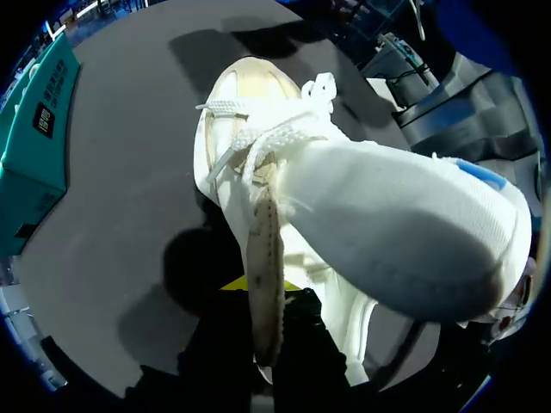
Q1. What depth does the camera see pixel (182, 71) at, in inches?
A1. 8.0 in

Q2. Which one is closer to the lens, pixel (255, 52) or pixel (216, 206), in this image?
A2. pixel (216, 206)

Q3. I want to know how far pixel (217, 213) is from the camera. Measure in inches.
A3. 7.6 in

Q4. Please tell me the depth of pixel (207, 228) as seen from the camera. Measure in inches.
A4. 7.4 in

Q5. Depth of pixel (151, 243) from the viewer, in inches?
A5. 6.7 in

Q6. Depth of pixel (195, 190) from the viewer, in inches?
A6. 7.5 in

